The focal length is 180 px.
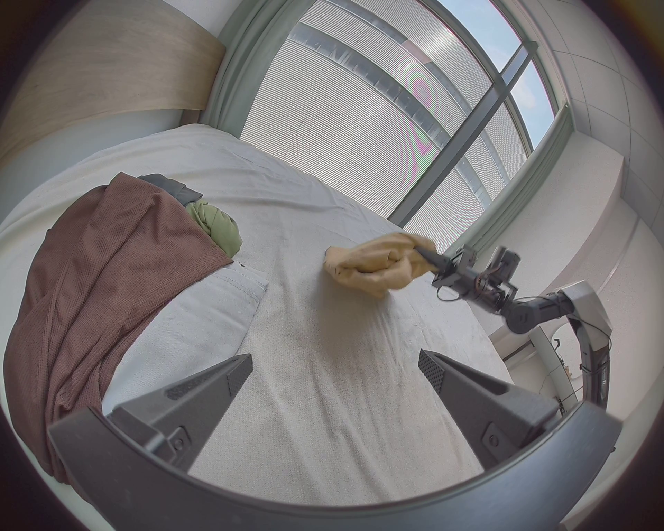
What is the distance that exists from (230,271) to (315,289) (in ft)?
0.544

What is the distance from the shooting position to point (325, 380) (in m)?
0.231

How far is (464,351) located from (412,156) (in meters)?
1.326

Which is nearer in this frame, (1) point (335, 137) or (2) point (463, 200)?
(1) point (335, 137)

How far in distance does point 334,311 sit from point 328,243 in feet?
0.745

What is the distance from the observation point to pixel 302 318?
287 millimetres

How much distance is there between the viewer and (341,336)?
0.305m

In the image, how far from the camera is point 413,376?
32.3 cm

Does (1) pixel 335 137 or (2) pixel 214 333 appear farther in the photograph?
(1) pixel 335 137

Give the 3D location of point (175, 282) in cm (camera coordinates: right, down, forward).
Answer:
(-18.2, 1.9, 16.7)

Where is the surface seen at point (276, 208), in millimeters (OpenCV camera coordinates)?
(-157, -163, 483)

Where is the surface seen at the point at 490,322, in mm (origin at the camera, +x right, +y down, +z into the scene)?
(1581, 565, 1382)

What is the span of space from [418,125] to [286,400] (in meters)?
1.592

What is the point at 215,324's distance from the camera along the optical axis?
0.592 ft

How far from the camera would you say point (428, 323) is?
505 mm

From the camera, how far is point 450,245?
167.9 cm

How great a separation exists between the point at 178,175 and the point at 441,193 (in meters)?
1.662

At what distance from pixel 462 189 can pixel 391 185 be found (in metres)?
0.664

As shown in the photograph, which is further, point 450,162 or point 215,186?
point 450,162

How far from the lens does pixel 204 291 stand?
0.190 meters

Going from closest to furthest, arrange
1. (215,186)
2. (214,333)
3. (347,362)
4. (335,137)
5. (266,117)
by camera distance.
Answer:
(214,333) < (347,362) < (215,186) < (266,117) < (335,137)

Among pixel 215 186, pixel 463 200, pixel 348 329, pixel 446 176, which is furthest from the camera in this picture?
pixel 463 200

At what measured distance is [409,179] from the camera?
1.301 m
